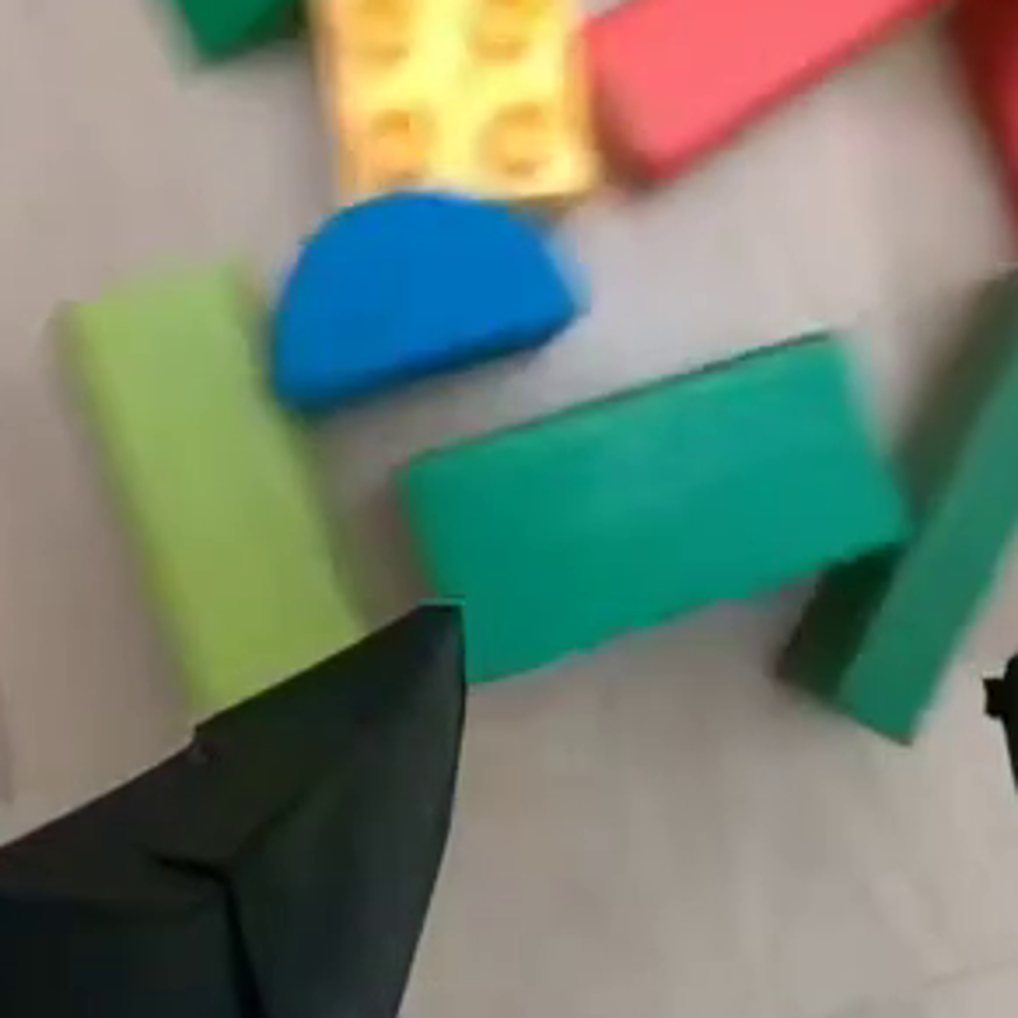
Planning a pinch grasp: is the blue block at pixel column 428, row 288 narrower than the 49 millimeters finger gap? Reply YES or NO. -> YES
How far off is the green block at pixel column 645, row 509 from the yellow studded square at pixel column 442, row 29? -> 69 millimeters
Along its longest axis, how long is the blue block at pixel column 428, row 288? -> 35 millimeters
